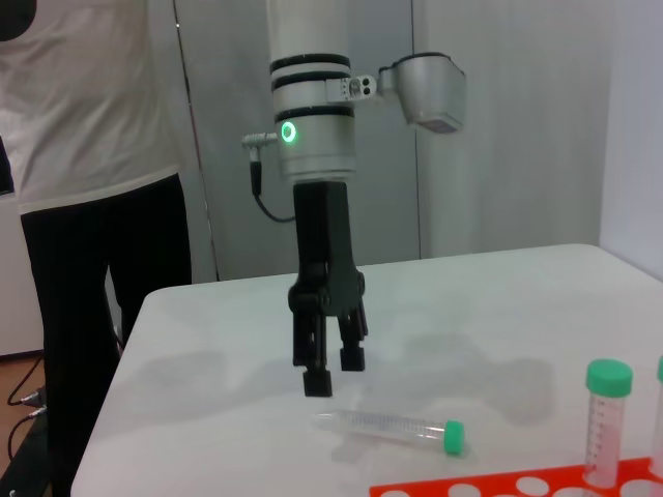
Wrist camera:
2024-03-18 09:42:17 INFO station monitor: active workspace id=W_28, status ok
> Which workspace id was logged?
The logged workspace id was W_28.
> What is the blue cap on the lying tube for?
The cap is green, not blue.
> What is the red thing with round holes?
A tube rack.
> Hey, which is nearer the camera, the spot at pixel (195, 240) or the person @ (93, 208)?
That would be the person @ (93, 208).
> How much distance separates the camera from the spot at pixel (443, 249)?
Around 5.7 feet.
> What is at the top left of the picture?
It is a person in a white top and black trousers.
